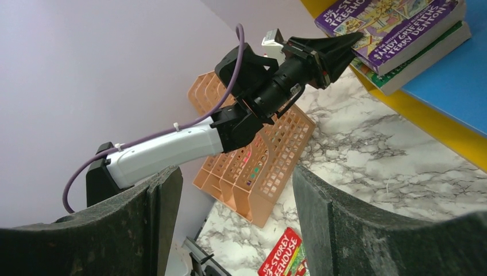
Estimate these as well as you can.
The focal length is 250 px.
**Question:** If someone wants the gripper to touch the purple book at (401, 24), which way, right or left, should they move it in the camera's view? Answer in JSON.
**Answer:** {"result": "right"}

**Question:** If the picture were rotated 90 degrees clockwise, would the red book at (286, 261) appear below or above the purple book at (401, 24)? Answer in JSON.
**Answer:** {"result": "above"}

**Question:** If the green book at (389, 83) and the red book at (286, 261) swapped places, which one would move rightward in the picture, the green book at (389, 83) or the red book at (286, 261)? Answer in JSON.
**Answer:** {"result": "the red book"}

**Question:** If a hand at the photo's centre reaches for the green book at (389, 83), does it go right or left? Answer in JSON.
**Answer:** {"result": "right"}

